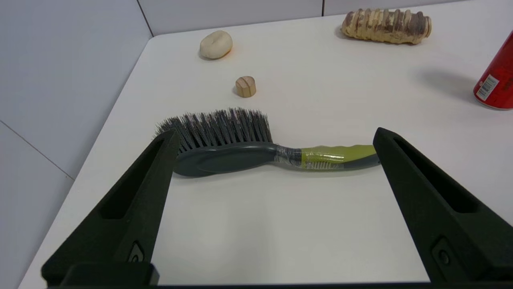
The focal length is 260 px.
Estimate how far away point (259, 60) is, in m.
0.501
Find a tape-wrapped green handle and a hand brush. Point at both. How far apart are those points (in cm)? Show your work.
Tape-wrapped green handle: at (321, 157), depth ≈ 30.6 cm
Hand brush: at (227, 145), depth ≈ 31.2 cm
Offset in the image plane ≈ 11.4 cm
Depth offset = 31.2 - 30.6 = 0.6 cm
Total distance = √(offset in the image plane² + depth offset²) = √(11.4² + 0.6²) = 11.4 cm
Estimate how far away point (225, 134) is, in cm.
32.5
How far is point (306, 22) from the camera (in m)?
0.579
